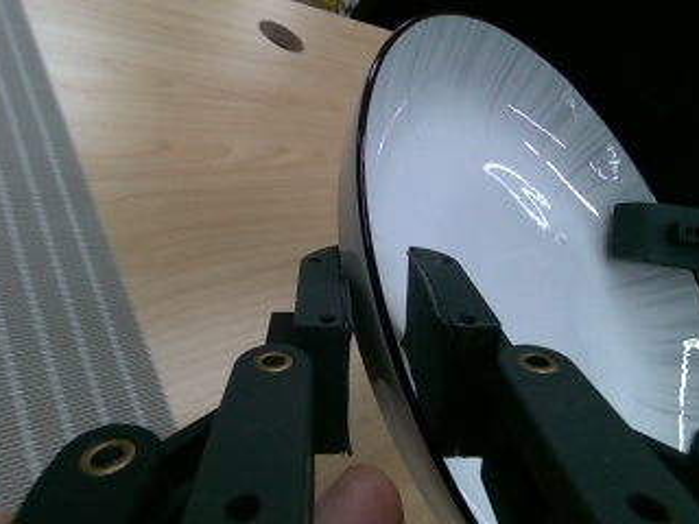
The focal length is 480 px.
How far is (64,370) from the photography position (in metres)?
0.183

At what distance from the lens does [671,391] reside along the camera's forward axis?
0.605ft

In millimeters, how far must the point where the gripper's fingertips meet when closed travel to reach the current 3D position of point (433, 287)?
27

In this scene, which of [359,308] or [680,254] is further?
[680,254]

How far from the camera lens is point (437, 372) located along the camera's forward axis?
8.1 cm

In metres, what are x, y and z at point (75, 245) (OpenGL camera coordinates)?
(-0.129, 0.008, -0.217)

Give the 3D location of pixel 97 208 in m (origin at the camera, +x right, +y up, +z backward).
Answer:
(-0.128, 0.027, -0.236)

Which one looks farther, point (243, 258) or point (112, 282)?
point (243, 258)

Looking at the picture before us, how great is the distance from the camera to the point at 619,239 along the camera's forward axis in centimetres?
20.3

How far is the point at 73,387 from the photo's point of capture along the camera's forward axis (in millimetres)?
181

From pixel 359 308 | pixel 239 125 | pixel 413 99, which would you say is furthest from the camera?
pixel 239 125

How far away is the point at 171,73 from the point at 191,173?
10.1cm

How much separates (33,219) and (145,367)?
0.088 meters

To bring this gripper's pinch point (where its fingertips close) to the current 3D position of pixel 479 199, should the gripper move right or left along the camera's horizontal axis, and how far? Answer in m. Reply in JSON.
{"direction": "right", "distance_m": 0.045}

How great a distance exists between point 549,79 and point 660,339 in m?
0.119

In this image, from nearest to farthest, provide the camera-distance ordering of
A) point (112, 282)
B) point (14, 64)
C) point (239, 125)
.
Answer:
point (112, 282) < point (14, 64) < point (239, 125)

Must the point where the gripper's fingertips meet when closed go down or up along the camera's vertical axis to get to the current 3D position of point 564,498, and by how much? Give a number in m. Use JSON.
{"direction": "down", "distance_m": 0.018}

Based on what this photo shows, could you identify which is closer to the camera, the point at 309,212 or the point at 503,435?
the point at 503,435

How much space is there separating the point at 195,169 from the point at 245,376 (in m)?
0.248

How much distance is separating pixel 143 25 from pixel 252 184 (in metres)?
0.163

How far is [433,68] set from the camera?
0.173m

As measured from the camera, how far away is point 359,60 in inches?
21.16

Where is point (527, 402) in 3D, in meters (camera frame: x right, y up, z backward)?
(0.023, -0.019, -0.063)

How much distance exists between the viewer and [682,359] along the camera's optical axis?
0.187 meters

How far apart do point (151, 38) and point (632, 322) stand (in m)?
0.360

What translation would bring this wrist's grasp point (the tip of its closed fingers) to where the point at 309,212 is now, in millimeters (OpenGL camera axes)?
(-34, 41, -212)

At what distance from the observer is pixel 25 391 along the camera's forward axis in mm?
172
